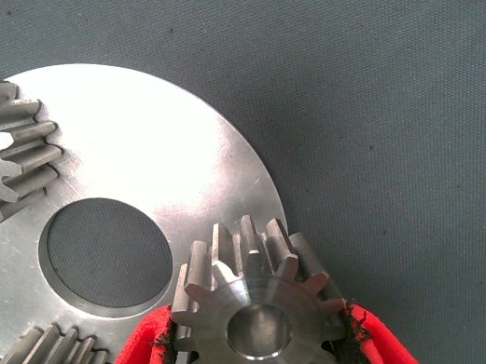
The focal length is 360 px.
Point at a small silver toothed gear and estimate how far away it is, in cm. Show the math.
Pixel: (255, 321)
Edge pixels: (173, 307), (343, 307)
Size in pixels = 343 - 173 = 170 px
Physical size ≈ 4.0 cm
Distance from the camera = focal length × physical size / size in pixels = 360 × 4.0 / 170 = 8.5 cm
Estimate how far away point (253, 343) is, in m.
0.087
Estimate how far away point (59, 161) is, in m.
0.120
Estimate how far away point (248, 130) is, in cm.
12.3
